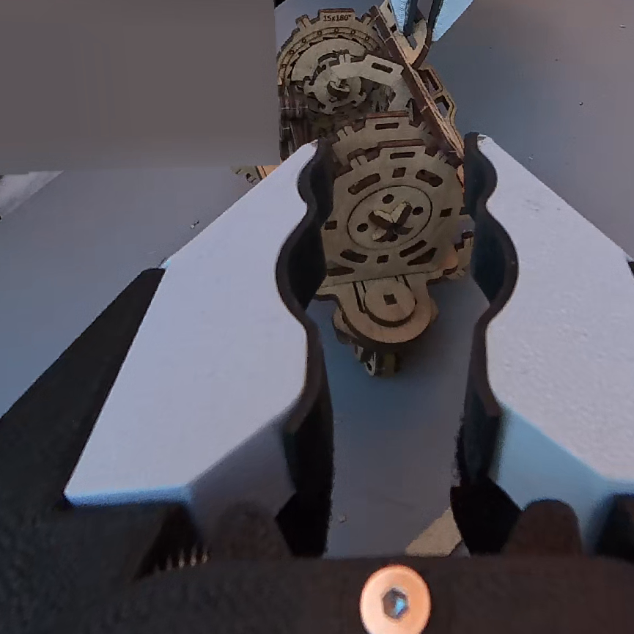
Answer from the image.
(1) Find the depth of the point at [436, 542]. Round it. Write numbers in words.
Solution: seven inches
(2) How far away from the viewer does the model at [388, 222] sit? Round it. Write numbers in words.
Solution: six inches
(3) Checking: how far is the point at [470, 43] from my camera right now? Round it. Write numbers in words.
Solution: ten inches
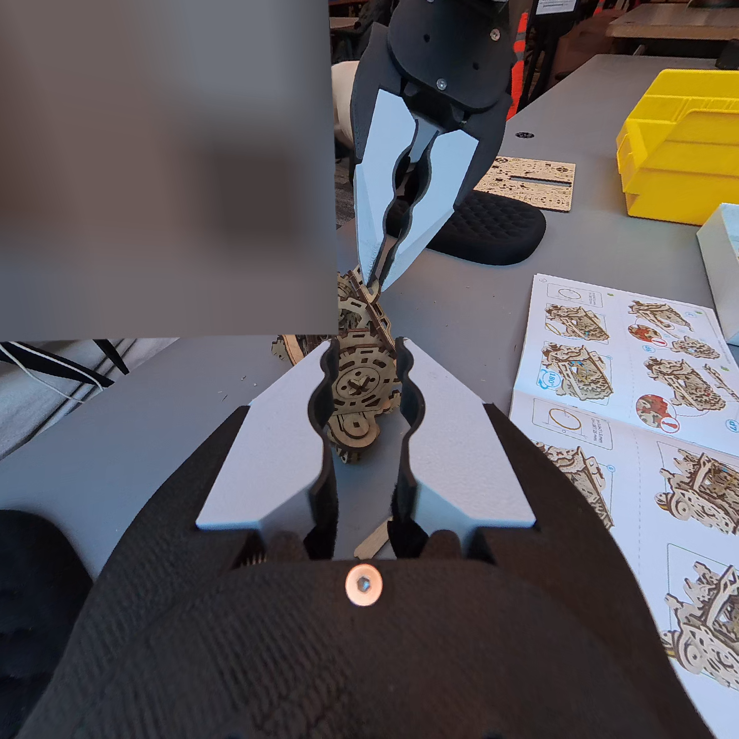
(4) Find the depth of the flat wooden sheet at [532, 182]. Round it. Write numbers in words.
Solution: seventeen inches
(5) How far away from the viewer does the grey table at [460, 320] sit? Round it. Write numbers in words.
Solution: eleven inches
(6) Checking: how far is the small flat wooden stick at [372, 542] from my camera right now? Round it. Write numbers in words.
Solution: six inches
